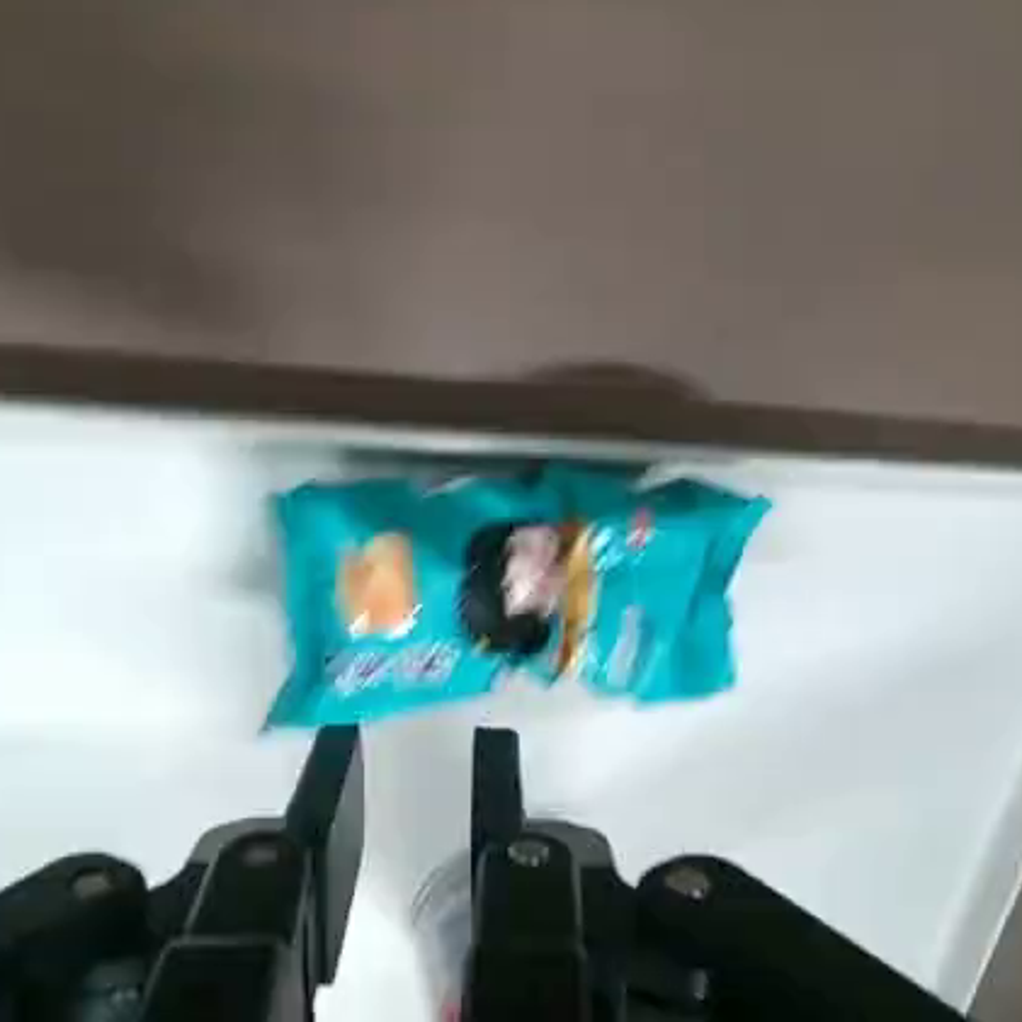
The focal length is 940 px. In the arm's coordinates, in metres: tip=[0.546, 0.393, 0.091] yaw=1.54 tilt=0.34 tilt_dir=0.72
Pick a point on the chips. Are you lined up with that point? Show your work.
Chips: pixel (506, 598)
Where the gripper would land: (379, 617)
Offset right in the image ≈ 0.028 m
Offset up in the image ≈ 0.001 m
Image right, in the arm's axes = (cos(yaw), sin(yaw)) = (cos(1.54), sin(1.54)) = (0.031, 1.000)
Image up, in the arm's axes = (-sin(yaw), cos(yaw)) = (-1.000, 0.031)
Move = offset right · image right + offset up · image up = 0.028 · (0.031, 1.000) + 0.001 · (-1.000, 0.031) = (0.000, 0.028) m
Target = tip + move = (0.546, 0.393) + (0.000, 0.028) = (0.546, 0.421) m
Distance to move = √(0.000² + 0.028²) = 0.028 m
Lined up (within 0.02 m)? 0.028 ≥ 0.02, so no
